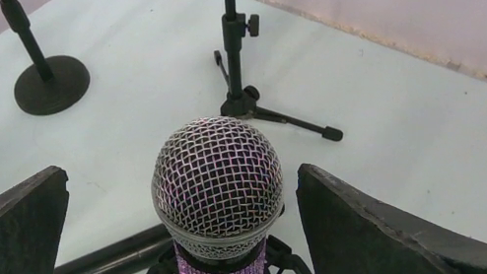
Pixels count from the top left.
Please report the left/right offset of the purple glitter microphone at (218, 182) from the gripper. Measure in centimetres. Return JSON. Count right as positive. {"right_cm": 1.2}
